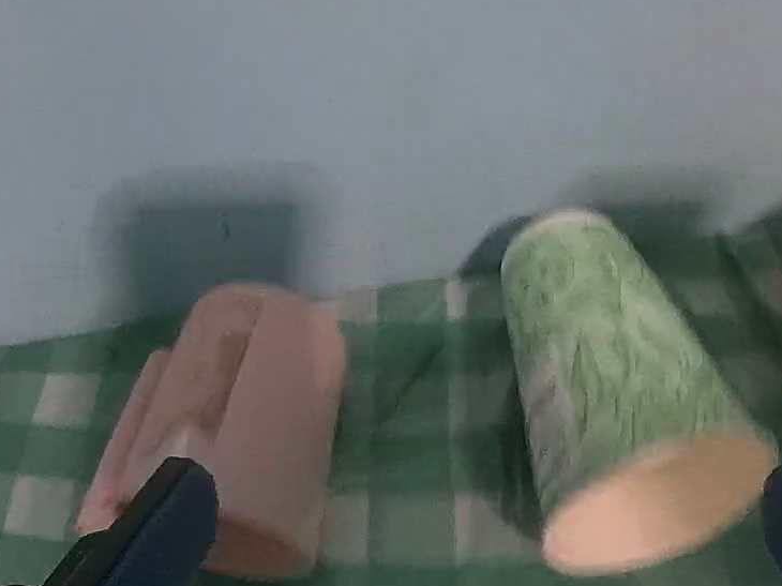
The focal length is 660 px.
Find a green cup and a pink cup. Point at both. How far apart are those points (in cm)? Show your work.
Green cup: at (625, 393), depth: about 20.4 cm
Pink cup: at (243, 426), depth: about 19.7 cm
Gap in the image plane: about 12.2 cm
Depth gap = 20.4 - 19.7 = 0.7 cm
Straight-line distance = sqrt(gap in the image plane^2 + depth gap^2) = sqrt(12.2^2 + 0.7^2) = 12.2 cm
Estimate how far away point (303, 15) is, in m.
0.221
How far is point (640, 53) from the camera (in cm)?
26.7
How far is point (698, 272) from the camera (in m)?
0.343
